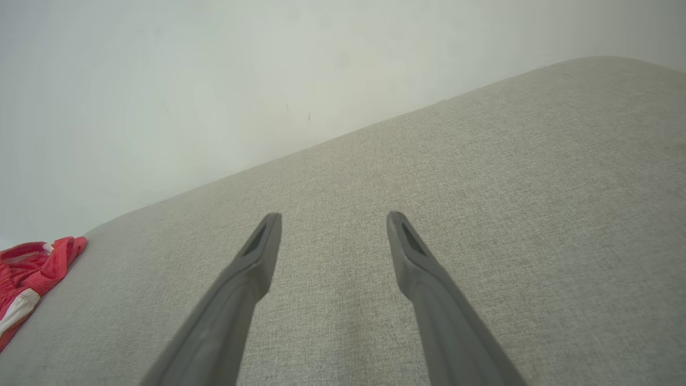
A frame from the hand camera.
Report the depth value at point column 625, row 108. Report lengths in cm. Round it. Answer in JSON.

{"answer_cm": 22}

how much further is point column 56, row 176 than point column 323, row 22 from the cam
Report lengths in cm. Round it. Answer in JSON.

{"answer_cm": 21}

What's the camera depth reading for point column 468, row 117, in cm? Round it. Answer in JSON.

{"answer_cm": 30}

Out of point column 189, row 257 and point column 412, row 23, which is closer in? Answer in JSON.

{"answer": "point column 189, row 257"}

